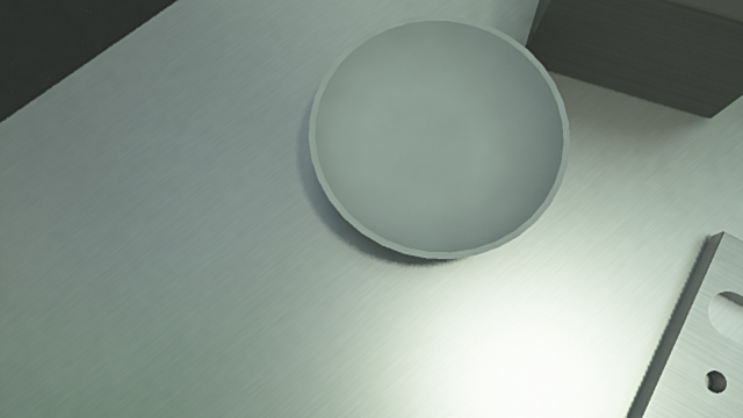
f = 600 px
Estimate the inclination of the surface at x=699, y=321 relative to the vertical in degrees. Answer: 90 deg.
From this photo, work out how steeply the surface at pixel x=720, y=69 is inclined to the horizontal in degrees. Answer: 90 deg.
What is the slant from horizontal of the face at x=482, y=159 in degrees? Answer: 0 deg.
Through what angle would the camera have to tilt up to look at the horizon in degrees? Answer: 75 deg.
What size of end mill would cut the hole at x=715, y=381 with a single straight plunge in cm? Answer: 1.0 centimetres.
